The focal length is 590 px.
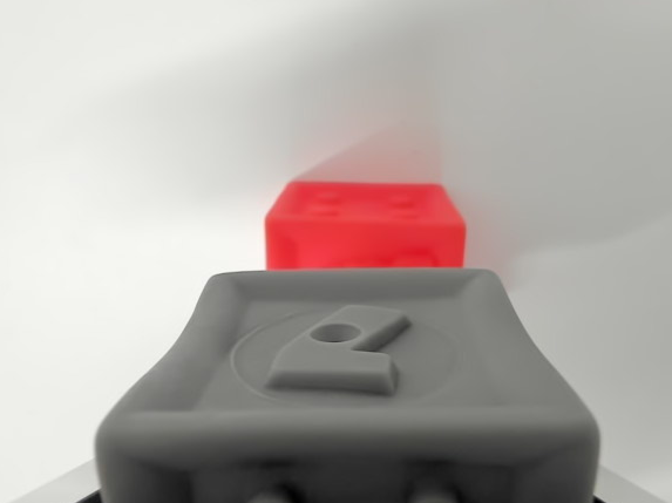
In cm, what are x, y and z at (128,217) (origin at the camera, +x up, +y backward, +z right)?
(1.2, -21.5, -7.4)

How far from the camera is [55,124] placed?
20.7 cm

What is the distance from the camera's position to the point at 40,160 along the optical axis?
8.31 inches

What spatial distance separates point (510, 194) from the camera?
205mm

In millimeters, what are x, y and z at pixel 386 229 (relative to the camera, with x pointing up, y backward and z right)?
(6, -160, 14)

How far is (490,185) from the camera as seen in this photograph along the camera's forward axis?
0.673 feet

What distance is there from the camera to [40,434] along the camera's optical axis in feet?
0.794

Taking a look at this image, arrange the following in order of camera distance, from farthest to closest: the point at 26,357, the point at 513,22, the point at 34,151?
the point at 26,357, the point at 34,151, the point at 513,22

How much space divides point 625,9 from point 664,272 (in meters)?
0.091

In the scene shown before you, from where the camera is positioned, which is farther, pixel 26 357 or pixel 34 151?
pixel 26 357

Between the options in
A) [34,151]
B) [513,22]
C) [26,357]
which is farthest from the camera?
[26,357]

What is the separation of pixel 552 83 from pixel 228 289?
0.141 m

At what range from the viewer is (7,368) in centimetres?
23.5

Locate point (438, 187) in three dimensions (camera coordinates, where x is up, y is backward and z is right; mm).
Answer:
(22, -204, 35)

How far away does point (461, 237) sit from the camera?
6.27 inches

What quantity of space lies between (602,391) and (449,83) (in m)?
0.130

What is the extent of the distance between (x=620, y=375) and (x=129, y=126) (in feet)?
0.656

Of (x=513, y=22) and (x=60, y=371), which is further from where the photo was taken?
(x=60, y=371)

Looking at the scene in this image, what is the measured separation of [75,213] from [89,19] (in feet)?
0.215

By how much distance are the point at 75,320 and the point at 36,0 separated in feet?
0.363

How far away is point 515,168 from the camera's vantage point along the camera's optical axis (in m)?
0.203

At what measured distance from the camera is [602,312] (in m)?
0.216

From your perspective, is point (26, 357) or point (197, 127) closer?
point (197, 127)
